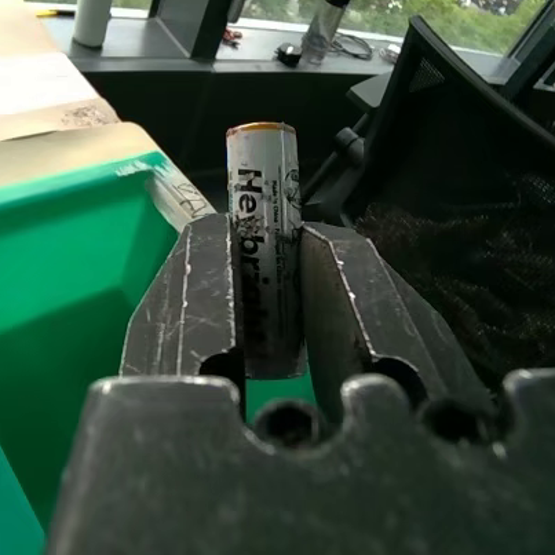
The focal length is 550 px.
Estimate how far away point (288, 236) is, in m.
0.098
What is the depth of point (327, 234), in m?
0.090
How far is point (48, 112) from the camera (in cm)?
38.6
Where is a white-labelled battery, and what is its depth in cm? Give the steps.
Pixel: (260, 171)
Endpoints: (260, 122), (274, 380)
Size in pixels = sqrt((274 - 260)**2 + (380 - 122)**2) = 258 px
Physical size ~ 4.6 cm
Depth = focal length * physical size / size in pixels = 550 * 4.6 / 258 = 9.8 cm
